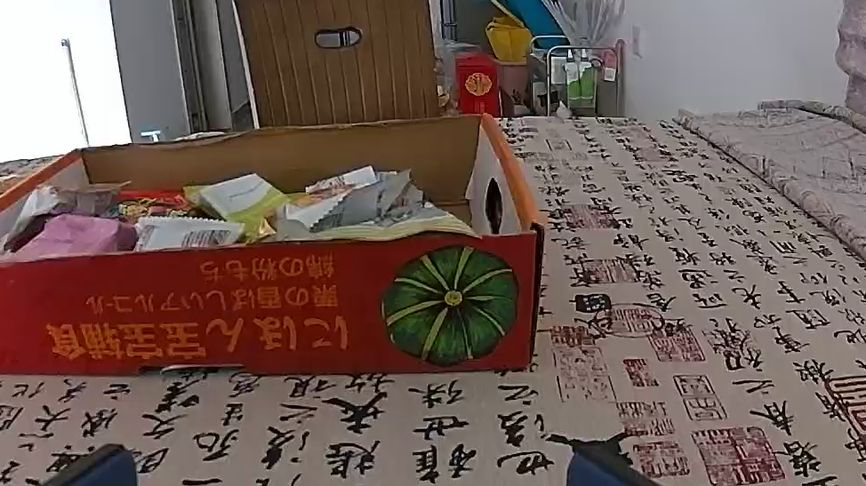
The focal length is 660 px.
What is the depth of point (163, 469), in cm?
25.4
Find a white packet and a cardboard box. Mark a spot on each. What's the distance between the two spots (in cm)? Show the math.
White packet: at (181, 229), depth ~ 33.6 cm
Cardboard box: at (419, 301), depth ~ 28.0 cm
Gap in the image plane ~ 12.3 cm
Depth gap = 33.6 - 28.0 = 5.6 cm
Straight-line distance = sqrt(gap in the image plane**2 + depth gap**2) = sqrt(12.3**2 + 5.6**2) = 13.5 cm
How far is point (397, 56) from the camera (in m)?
1.252
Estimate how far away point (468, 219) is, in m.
0.465
